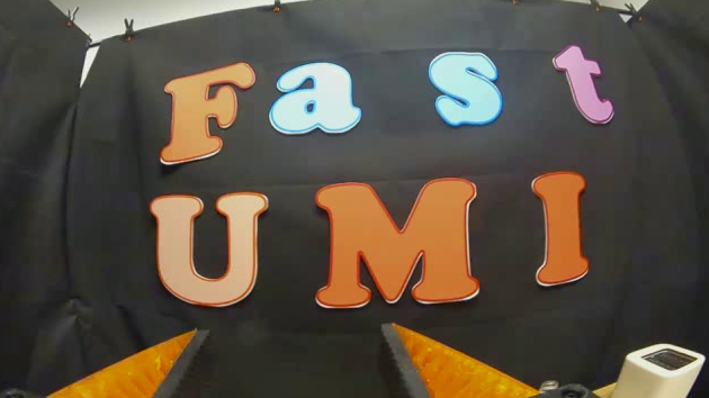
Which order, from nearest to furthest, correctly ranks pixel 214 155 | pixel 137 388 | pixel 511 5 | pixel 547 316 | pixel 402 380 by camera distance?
pixel 137 388 → pixel 402 380 → pixel 547 316 → pixel 214 155 → pixel 511 5

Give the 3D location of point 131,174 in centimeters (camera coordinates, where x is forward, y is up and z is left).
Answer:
(80.2, 6.3, 58.3)

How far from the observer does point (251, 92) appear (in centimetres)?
87.0

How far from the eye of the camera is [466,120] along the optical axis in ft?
2.62

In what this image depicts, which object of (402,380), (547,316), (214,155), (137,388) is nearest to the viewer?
(137,388)

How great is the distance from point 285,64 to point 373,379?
0.92m

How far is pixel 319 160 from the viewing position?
2.596ft

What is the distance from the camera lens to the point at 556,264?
0.69 meters

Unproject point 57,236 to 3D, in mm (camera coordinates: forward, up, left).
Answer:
(647, -127, 713)

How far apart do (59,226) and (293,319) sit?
632mm

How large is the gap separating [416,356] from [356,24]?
1.03 metres

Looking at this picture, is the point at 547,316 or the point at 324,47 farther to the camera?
the point at 324,47

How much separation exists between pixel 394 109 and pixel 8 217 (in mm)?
959

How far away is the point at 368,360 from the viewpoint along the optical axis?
694mm

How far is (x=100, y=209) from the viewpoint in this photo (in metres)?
0.74

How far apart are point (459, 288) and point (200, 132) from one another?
2.439 ft

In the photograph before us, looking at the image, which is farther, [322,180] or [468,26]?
[468,26]

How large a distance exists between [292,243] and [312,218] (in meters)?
0.07

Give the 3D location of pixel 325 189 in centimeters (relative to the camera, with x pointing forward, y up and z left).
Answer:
(76.7, 2.3, 6.1)

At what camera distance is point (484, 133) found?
78.5 centimetres

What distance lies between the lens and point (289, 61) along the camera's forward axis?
2.957 feet

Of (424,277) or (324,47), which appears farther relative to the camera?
(324,47)

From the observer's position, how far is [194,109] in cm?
85.9
